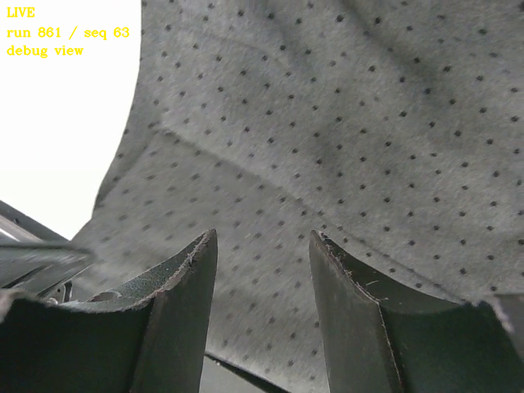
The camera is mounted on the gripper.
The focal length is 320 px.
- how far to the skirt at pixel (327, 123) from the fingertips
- 13.5 cm.
